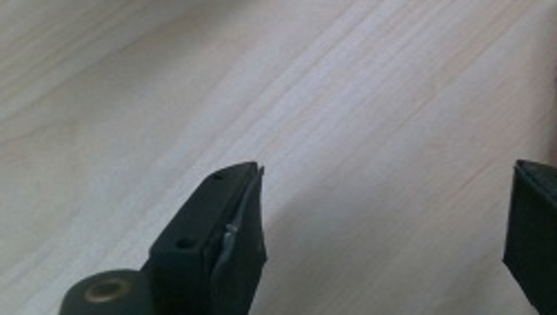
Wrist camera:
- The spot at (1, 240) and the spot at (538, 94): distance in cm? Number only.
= 15.9
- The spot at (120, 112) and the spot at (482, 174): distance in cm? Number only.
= 10.6
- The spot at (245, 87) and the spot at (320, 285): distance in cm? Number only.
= 6.1
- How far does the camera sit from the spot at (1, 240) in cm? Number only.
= 13.9
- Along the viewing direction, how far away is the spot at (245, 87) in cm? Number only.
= 14.4
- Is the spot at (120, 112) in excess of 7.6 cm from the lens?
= yes
